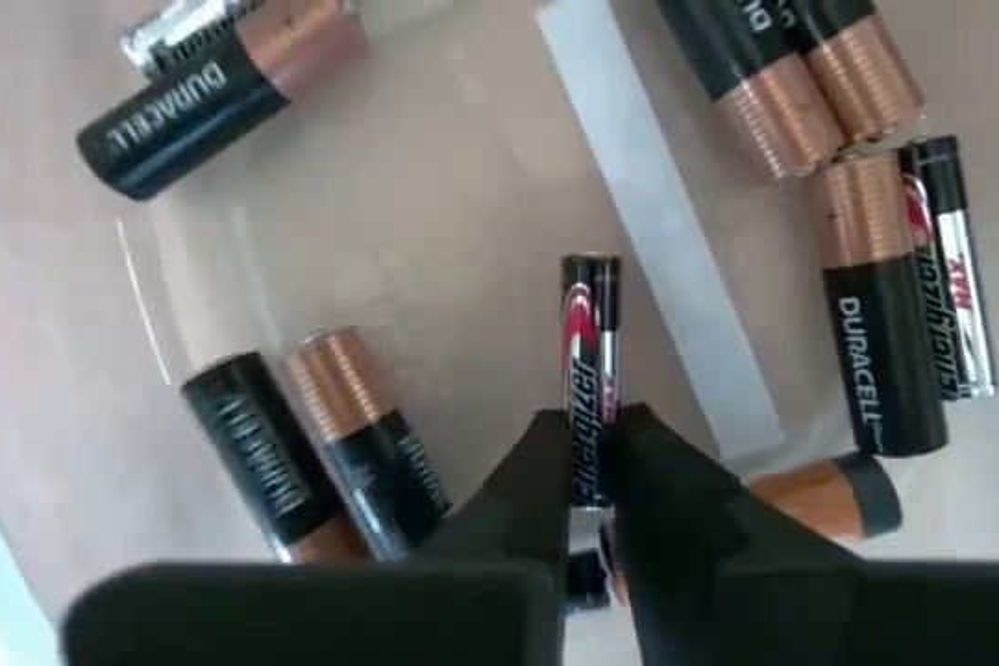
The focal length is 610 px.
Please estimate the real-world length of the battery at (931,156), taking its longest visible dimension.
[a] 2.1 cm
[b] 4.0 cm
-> b
